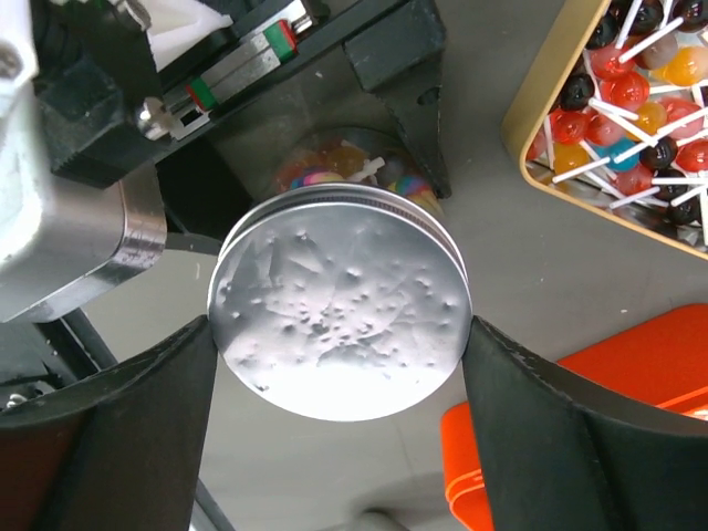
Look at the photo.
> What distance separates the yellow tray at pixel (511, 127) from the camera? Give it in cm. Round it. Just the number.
18
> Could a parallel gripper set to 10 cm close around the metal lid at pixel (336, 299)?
Yep.
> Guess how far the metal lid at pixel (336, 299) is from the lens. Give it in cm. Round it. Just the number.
13
